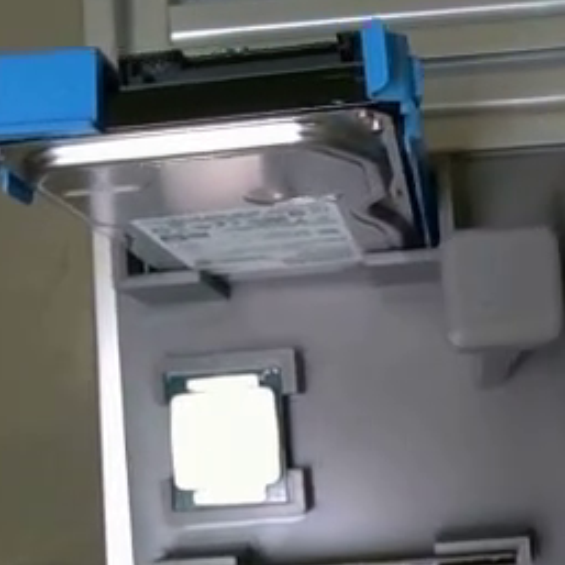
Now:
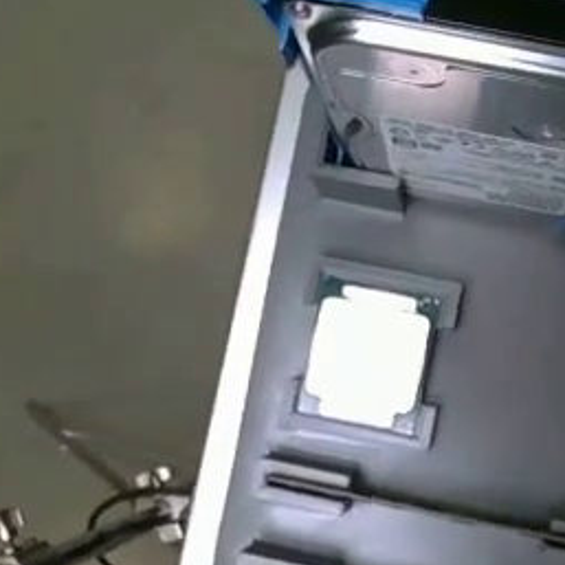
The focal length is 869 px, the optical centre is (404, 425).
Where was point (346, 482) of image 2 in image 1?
[234, 562]
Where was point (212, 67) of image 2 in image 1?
hidden
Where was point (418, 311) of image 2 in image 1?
[261, 384]
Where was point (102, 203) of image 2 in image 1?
[36, 365]
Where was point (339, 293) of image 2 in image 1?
[184, 389]
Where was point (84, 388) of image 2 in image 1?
[63, 544]
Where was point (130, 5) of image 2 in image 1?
hidden
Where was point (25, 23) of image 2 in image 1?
out of view
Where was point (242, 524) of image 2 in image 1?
out of view
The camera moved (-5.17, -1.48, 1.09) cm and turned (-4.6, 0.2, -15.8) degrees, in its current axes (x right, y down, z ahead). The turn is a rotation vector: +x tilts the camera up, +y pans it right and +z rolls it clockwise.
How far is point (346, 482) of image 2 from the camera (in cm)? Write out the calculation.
In image 1: (234, 562)
Lens distortion: small
Corrected for the turn = (234, 562) rotated by (4.6, -0.2, 15.8) degrees = (211, 441)
Parallax in x = 211 - 346 = -135 px
Pixels from centre = 211 - 404 = -193 px
Depth = (focal length * move right - pixels from centre * move ahead) / parallax = (869 * (-5.17) - (-193) * 1.09) / (-135) = (-4492.73 - (-210.37)) / (-135) = -4282.36 / (-135) = 31.7 cm
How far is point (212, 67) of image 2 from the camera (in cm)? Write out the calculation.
In image 1: hidden, so can't triangulate
Depth ~ 122.2 cm
